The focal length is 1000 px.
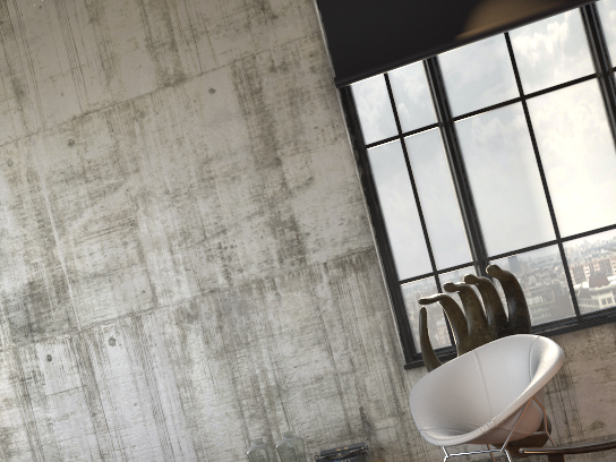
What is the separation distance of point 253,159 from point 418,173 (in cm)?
126

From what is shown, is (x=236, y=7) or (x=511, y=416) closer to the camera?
(x=511, y=416)

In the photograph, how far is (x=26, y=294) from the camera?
823cm

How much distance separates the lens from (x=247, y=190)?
304 inches

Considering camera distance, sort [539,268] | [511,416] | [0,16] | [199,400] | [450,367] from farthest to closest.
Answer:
[0,16], [199,400], [539,268], [450,367], [511,416]

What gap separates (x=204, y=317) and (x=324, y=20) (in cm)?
240

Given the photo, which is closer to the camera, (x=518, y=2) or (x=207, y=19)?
(x=518, y=2)

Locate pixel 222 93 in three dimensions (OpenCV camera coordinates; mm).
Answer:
(-657, -1046, 7809)

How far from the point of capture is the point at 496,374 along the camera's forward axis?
5.97m

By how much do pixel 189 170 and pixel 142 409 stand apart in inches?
76.0

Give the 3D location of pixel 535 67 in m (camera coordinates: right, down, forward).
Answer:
(1.58, -1.13, 7.26)

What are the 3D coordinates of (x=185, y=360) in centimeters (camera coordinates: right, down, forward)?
(-96, 102, 779)

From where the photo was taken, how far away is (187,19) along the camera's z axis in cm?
792

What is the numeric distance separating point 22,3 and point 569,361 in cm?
517

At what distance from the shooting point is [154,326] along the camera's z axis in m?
7.88

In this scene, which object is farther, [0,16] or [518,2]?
[0,16]

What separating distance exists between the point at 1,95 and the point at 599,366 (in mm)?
5186

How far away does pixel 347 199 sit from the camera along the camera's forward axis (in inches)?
295

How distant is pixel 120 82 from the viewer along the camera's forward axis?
806 cm

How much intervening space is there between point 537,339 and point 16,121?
4.76m

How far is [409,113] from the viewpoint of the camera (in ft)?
24.6

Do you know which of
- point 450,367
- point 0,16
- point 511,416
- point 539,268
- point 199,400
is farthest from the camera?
point 0,16

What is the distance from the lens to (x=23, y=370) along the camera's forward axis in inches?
323
